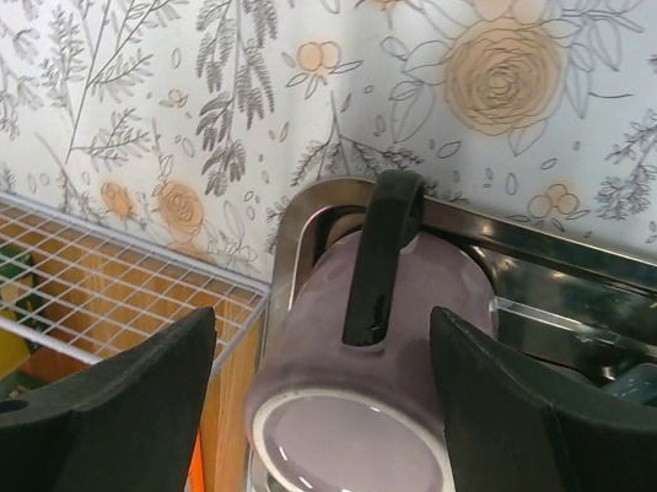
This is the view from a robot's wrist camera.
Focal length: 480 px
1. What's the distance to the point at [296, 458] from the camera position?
Close to 16.8 centimeters.
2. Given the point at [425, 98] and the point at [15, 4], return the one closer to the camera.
The point at [425, 98] is nearer the lens.
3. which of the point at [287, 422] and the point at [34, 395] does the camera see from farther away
Looks like the point at [287, 422].
